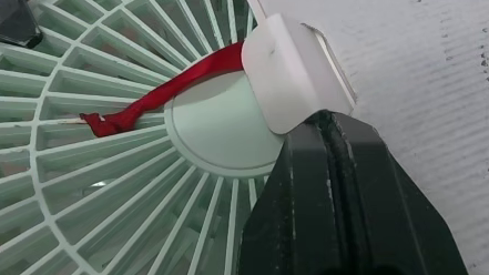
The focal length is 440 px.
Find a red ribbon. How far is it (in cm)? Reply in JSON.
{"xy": [171, 92], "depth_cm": 11.4}
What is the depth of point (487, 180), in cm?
9.5
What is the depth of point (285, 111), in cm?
10.6
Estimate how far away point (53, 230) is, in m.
0.09
